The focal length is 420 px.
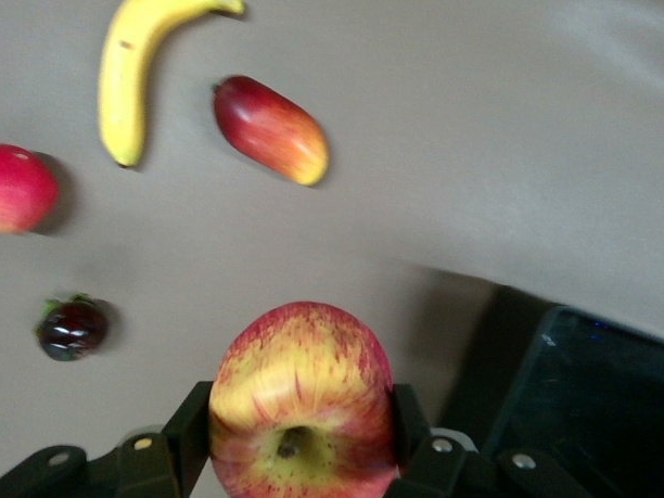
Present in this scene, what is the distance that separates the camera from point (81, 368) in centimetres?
44.8

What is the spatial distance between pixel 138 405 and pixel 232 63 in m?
0.377

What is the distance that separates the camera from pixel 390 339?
467 millimetres

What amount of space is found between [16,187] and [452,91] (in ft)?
1.363

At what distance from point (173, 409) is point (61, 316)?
0.511 feet

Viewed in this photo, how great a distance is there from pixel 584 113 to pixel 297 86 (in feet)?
0.986

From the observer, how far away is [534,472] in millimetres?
98

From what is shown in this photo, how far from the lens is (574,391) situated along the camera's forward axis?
0.490 metres

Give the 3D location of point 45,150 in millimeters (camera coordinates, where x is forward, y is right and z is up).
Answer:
(412, -283, 97)

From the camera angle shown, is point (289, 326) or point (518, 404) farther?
point (518, 404)

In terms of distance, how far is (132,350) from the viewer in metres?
0.449

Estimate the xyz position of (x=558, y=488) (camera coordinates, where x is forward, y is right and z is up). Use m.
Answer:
(0.093, 0.051, -0.054)

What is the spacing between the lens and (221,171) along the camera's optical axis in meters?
0.426

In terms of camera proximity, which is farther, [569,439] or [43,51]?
[569,439]

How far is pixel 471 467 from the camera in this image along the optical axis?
0.352ft

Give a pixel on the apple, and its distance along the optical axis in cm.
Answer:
[302, 410], 12.5 cm

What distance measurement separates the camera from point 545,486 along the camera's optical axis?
9.4cm
